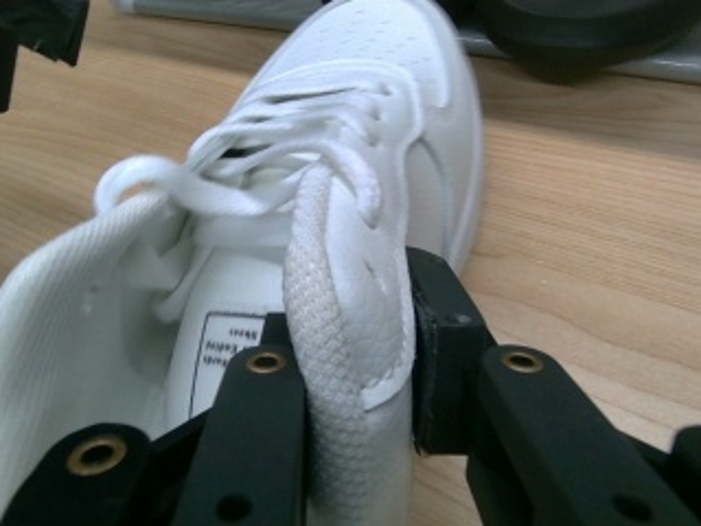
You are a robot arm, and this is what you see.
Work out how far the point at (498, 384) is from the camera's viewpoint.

0.066 meters

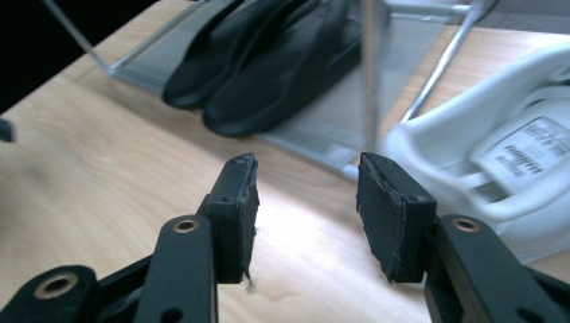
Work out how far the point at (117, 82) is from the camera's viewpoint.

0.466 meters

